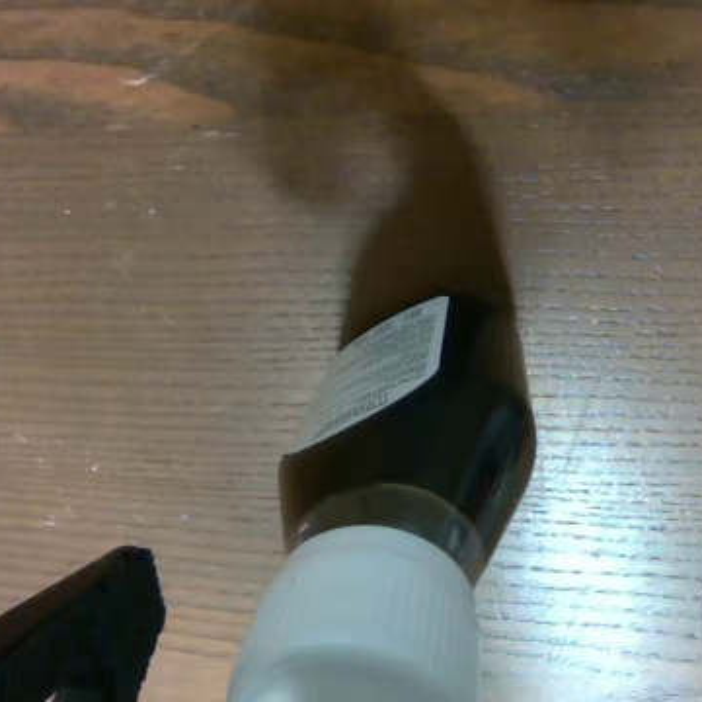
How much do I need to move up or down, in my own frame, to center the gripper on the small dark bottle at column 414, row 422? In cm, please. up by 1.7 cm
In the direction the gripper is pointing, how far off is the small dark bottle at column 414, row 422? In cm, please. 1.7 cm
The white cap at column 365, row 615, left or right of the fingertips, and how much? In cm, please. left by 0.5 cm
Give the depth of the white cap at column 365, row 615 relative to the camera. In cm, please. 7.0 cm
